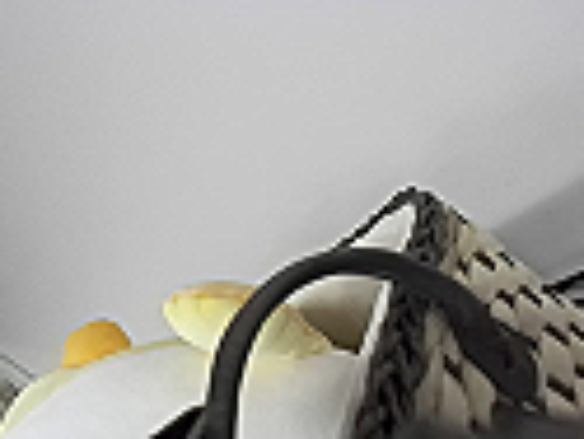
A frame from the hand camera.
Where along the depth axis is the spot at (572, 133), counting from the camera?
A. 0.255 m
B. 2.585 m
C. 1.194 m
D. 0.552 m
A. 0.255 m
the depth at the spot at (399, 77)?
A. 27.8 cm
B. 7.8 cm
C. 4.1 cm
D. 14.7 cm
A. 27.8 cm
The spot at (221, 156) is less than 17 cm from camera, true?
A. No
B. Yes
A. No
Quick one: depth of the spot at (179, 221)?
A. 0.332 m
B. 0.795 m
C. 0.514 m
C. 0.514 m
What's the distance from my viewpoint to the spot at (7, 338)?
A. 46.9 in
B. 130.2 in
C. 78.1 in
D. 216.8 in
A. 46.9 in
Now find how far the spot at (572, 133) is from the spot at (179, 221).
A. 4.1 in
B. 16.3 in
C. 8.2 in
B. 16.3 in
